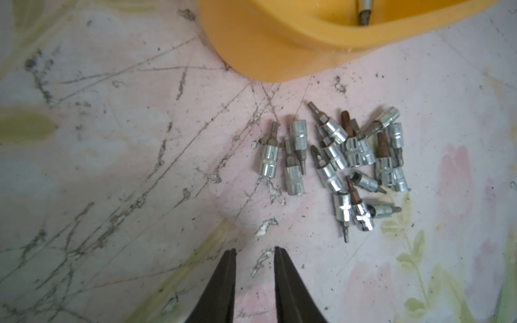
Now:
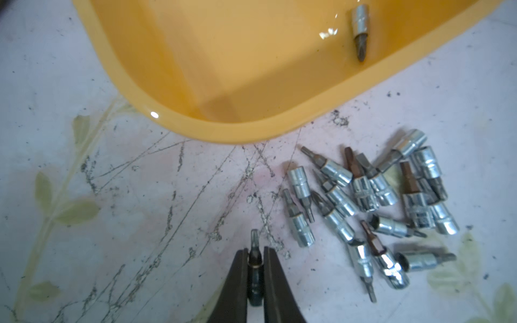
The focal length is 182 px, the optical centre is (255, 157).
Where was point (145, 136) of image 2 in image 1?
[135, 47]
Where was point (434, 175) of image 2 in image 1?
[398, 146]
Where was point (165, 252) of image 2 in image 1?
[152, 191]
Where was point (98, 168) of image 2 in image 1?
[57, 72]
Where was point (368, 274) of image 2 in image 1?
[347, 219]
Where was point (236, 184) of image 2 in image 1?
[242, 127]
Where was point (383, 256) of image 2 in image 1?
[358, 205]
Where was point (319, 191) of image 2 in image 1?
[317, 146]
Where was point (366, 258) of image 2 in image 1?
[347, 206]
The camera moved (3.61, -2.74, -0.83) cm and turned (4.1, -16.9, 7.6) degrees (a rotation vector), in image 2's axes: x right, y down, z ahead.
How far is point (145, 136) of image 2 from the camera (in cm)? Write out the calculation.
Same point in image 1: (135, 47)
Lens distortion: small, but non-square pixels can throw off triangulation
Depth by eye ≈ 12.4 cm
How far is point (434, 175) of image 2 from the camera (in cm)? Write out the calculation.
Same point in image 1: (398, 146)
Lens distortion: small
Corrected for the turn = (398, 146) rotated by (-4.1, 16.9, -7.6) degrees = (510, 127)
Disparity in x = 510 − 434 = 76 px
Pixels from centre = 510 − 255 = 255 px
Depth = (focal length × move right − pixels from centre × move ahead) / disparity = (182 × 3.61 − 255 × (-0.83)) / 76 = (657.02 − (-211.65)) / 76 = 868.67 / 76 = 11.4 cm
